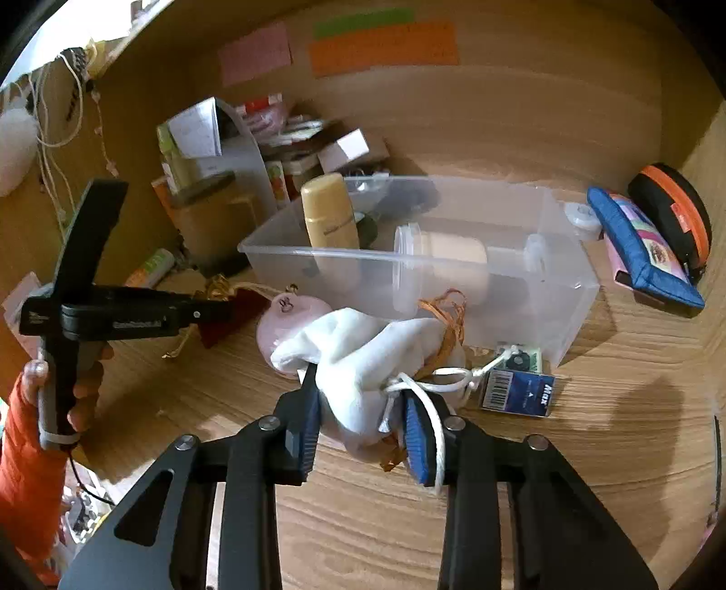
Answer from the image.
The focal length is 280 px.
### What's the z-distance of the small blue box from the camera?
~14.6 centimeters

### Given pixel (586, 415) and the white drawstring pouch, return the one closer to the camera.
The white drawstring pouch

